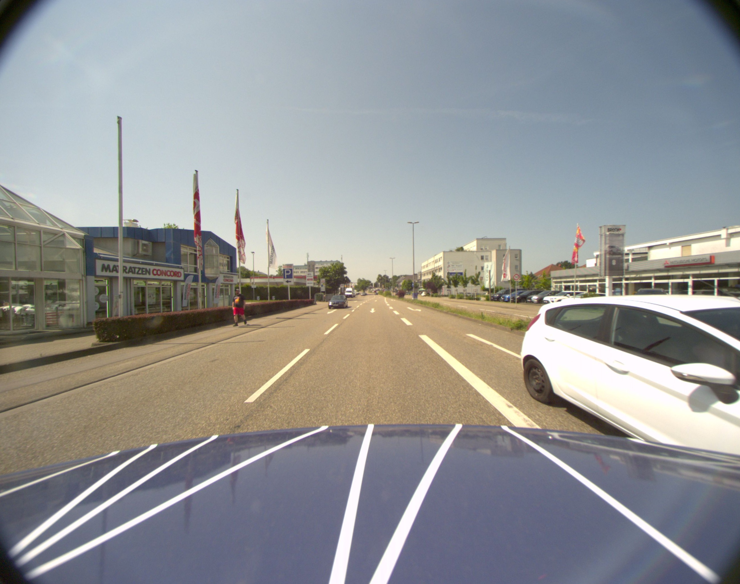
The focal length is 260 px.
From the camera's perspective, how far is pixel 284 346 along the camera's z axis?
8315 millimetres

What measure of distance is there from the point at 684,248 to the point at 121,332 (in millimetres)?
42932

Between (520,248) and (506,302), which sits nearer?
(506,302)

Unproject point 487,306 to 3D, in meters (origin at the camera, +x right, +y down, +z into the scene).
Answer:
(12.57, 1.29, 28.23)

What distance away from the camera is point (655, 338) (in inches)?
81.4

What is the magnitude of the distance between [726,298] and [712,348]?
113 ft

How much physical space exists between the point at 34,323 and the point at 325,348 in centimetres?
1405

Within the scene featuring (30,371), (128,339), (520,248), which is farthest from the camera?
(520,248)

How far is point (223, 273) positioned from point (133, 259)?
852cm

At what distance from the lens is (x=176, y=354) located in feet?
24.8

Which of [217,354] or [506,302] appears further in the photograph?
[506,302]

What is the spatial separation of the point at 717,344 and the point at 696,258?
95.0 feet

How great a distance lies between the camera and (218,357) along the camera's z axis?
23.8 ft

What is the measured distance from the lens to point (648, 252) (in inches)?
1147

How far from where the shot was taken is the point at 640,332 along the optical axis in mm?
2369

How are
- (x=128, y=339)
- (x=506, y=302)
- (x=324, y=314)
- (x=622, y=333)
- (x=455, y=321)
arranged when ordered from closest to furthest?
(x=622, y=333), (x=128, y=339), (x=455, y=321), (x=324, y=314), (x=506, y=302)

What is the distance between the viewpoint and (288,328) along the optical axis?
12.4m

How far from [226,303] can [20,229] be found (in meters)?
16.9

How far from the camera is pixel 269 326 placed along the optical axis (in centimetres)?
1332

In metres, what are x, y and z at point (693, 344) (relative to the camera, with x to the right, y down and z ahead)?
(2.32, 0.35, 1.87)

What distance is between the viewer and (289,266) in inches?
979

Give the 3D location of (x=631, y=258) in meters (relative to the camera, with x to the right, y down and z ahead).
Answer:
(31.25, -4.41, 31.19)

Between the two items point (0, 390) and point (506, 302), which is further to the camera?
point (506, 302)
